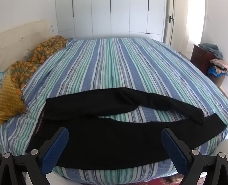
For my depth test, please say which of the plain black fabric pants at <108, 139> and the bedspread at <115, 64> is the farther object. bedspread
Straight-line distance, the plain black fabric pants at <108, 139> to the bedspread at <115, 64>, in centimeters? 61.1
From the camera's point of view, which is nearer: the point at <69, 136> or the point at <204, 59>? point at <69, 136>
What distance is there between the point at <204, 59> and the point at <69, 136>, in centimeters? 213.0
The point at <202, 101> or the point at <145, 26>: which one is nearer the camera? point at <202, 101>
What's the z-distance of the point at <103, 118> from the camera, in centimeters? 44.1
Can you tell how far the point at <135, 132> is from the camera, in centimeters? 38.4
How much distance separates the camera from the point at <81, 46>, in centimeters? 126.5
